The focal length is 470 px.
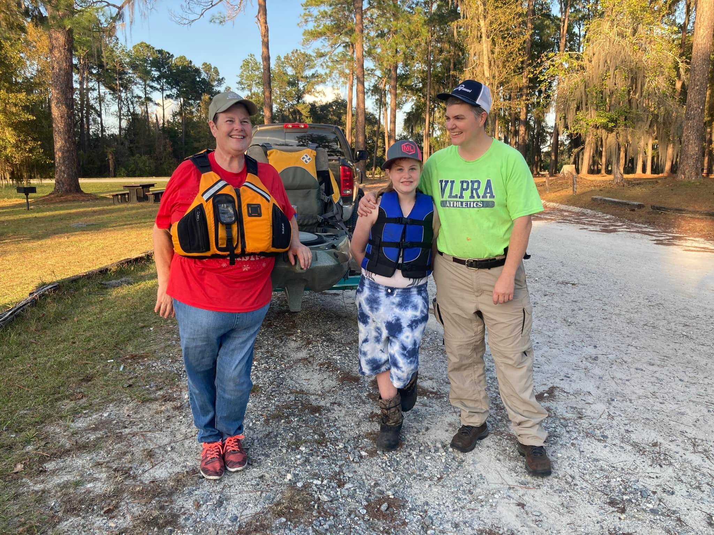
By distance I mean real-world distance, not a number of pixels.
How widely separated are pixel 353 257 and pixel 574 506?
6.02 feet

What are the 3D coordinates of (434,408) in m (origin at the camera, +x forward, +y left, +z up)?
(3.40, -0.56, -1.02)

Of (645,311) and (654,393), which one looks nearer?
(654,393)

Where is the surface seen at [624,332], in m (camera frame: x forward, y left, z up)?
(4.75, -2.68, -0.65)

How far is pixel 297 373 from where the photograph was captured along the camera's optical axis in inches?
155

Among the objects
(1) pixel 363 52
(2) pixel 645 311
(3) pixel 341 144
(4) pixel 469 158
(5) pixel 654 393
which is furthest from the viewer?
(1) pixel 363 52

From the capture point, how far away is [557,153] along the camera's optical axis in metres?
36.6

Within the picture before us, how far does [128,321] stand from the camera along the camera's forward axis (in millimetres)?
5008

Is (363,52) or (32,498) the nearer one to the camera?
(32,498)

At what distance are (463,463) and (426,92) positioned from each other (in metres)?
39.7

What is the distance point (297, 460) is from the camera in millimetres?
2756

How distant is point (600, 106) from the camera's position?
758 inches

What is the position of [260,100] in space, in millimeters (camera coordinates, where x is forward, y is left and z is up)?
(53500, 10912, 18964)

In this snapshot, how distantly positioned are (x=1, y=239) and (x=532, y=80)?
33.5 meters

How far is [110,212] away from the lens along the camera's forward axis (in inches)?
580

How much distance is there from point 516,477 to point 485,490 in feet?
0.74

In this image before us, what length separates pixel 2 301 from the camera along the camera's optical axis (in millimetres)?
5578

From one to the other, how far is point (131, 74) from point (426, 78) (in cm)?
3783

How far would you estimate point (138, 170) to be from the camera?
45.1m

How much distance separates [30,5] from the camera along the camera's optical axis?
15.0 m

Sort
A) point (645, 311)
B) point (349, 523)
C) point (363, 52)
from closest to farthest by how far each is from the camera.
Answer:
point (349, 523) → point (645, 311) → point (363, 52)

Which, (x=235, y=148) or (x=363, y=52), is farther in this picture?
(x=363, y=52)

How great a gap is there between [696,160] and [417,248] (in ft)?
61.5
